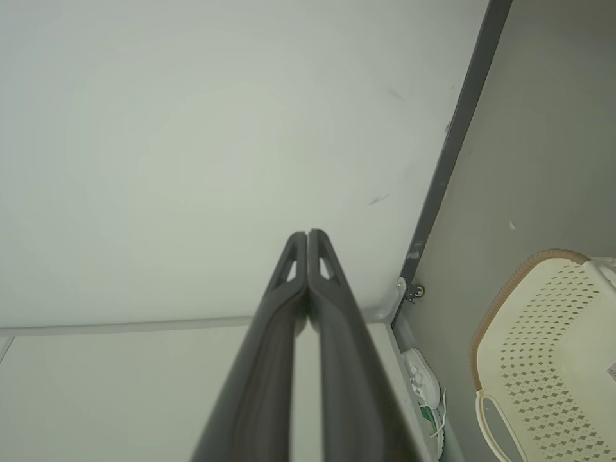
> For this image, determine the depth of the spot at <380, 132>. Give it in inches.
Around 27.0 inches
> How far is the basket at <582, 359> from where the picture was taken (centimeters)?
Around 46.7 centimeters
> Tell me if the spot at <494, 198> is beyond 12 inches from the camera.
Yep
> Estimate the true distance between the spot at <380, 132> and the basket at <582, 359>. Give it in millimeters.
Around 517 millimeters
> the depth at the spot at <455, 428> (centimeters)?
Around 81.4 centimeters
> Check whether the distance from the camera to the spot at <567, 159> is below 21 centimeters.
Nope
